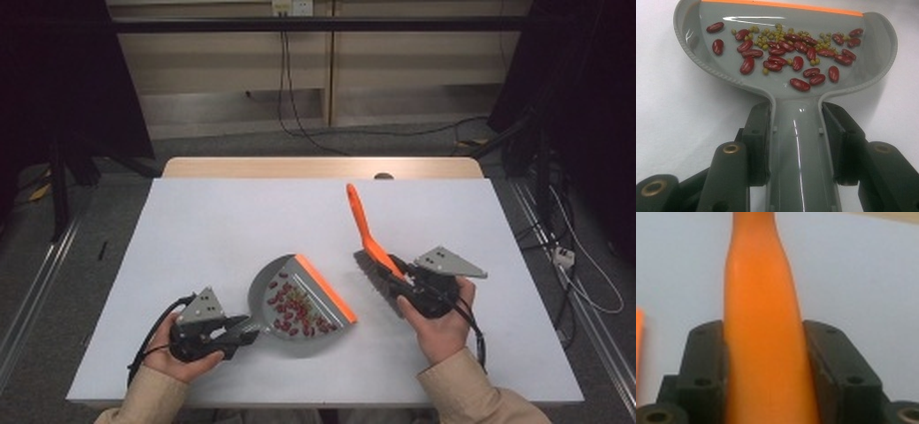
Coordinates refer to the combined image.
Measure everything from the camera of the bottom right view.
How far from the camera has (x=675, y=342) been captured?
0.847 ft

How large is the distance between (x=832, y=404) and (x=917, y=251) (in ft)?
0.95

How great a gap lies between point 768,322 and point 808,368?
0.02 meters

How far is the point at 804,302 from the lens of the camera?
11.44 inches

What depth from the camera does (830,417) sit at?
81 mm

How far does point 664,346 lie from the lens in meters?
0.26

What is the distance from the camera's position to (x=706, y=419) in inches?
3.01

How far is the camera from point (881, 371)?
0.24 meters

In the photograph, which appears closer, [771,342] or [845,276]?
[771,342]

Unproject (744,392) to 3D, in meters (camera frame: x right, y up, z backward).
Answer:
(-0.008, -0.017, -0.088)

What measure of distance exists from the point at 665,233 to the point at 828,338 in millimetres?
326

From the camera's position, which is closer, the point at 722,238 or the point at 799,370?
the point at 799,370

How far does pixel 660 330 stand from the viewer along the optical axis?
269 millimetres

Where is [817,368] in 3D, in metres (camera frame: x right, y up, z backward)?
(0.009, -0.011, -0.089)

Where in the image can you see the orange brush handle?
[766,386]

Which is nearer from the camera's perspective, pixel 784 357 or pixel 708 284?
pixel 784 357

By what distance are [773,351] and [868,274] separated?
0.24m

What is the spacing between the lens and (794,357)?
9.5 cm
